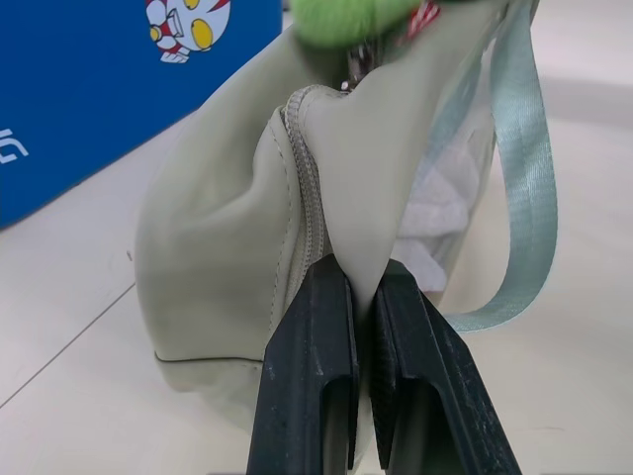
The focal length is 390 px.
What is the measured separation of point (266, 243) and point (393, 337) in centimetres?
4.3

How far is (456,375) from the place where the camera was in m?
0.061

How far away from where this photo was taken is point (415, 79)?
9.1 cm

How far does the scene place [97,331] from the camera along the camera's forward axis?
22.0cm

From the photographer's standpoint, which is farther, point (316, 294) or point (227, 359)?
point (227, 359)

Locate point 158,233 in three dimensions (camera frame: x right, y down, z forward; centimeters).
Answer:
(-3.9, -0.2, 9.6)

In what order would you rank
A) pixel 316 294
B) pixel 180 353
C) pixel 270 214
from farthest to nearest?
pixel 180 353
pixel 270 214
pixel 316 294

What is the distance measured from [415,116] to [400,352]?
0.173 feet

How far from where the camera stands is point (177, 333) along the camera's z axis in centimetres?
11.3

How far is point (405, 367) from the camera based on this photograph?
6.0cm

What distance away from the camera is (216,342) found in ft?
0.379

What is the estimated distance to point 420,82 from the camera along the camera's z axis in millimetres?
91

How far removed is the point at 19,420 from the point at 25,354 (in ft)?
0.121

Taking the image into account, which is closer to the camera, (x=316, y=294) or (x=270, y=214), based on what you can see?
(x=316, y=294)

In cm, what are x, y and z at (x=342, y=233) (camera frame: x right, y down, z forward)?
(0.6, -0.1, 8.2)

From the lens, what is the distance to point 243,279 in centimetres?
10.2

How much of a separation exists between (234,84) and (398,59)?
4.2cm

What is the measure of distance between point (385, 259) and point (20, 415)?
214 millimetres

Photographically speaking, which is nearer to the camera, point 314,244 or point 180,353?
point 314,244

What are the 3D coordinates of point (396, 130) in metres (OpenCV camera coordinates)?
(0.017, -0.024, 0.084)

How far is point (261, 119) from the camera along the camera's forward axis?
3.90 inches

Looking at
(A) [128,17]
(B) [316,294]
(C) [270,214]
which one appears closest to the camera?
(B) [316,294]

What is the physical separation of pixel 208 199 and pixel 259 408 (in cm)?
5.5
